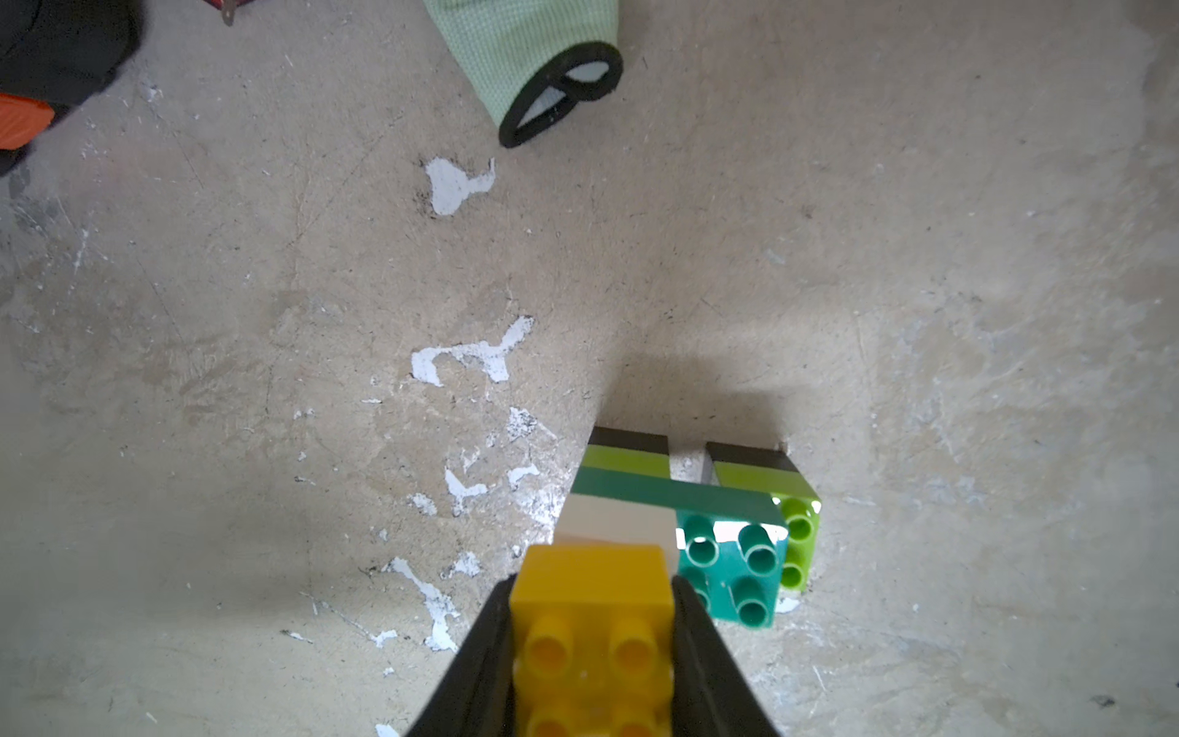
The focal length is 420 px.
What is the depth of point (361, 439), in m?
0.199
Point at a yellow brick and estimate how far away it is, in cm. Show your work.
Pixel: (591, 594)
Edges: (514, 640), (670, 640)
Size in pixels = 670 − 514 = 156 px
True size ≈ 2.9 cm
Distance = focal length × true size / size in pixels = 420 × 2.9 / 156 = 7.8 cm
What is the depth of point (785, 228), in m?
0.155
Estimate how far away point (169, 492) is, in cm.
22.3
